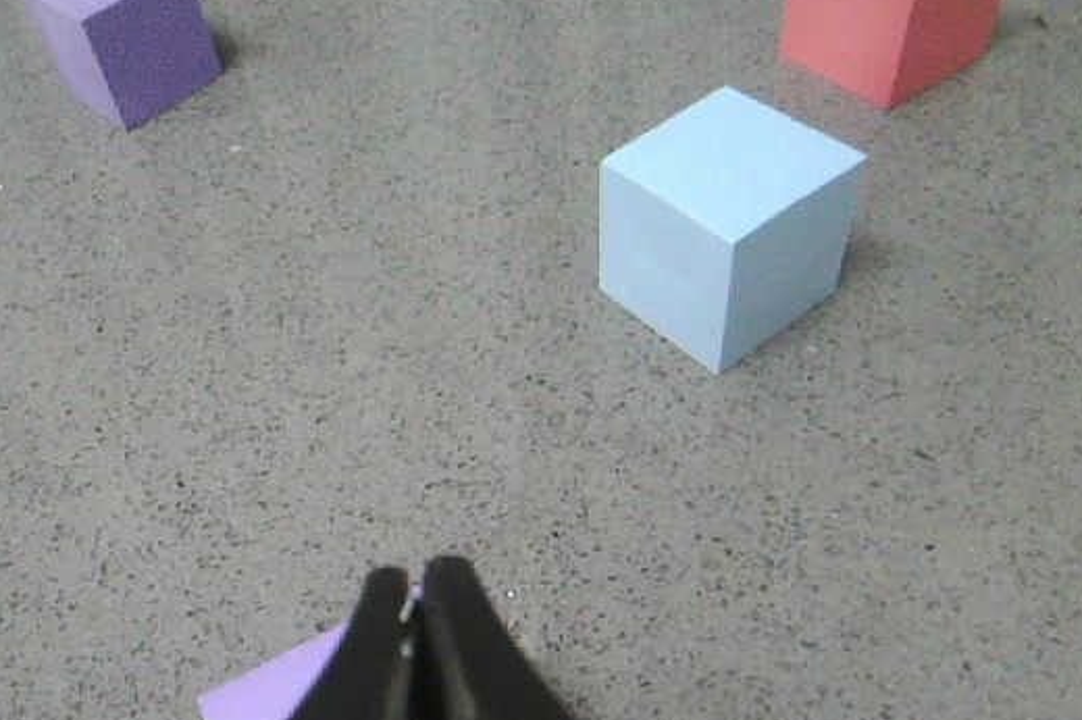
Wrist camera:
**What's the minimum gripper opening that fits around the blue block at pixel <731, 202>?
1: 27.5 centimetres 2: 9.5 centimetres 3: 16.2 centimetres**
2: 9.5 centimetres

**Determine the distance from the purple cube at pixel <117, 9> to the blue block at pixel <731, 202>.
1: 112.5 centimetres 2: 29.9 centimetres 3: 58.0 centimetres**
2: 29.9 centimetres

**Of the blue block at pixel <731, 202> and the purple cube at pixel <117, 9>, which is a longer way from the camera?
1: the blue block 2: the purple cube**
2: the purple cube

